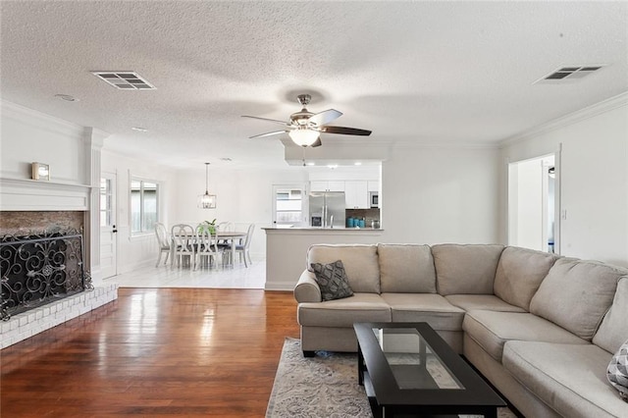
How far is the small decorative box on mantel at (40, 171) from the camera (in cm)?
393.8
